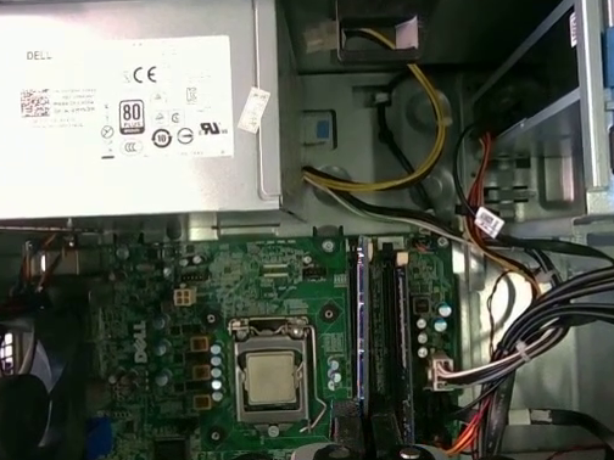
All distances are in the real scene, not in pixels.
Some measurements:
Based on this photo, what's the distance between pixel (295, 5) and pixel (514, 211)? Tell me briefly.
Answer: Pixel (295, 5) and pixel (514, 211) sit about 19.5 cm from each other.
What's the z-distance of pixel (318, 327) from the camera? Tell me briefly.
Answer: The picture puts pixel (318, 327) at a depth of 30.6 cm.
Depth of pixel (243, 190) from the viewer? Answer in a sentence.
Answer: From the look of it, pixel (243, 190) is 16.9 cm from the camera.
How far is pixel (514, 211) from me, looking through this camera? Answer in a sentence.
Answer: Relative to the camera, pixel (514, 211) sits at a depth of 30.6 cm.
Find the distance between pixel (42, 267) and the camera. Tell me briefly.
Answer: Pixel (42, 267) sits 26.4 cm from the camera.
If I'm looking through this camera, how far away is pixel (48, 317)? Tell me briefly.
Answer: Pixel (48, 317) appears at a camera distance of 24.1 cm.
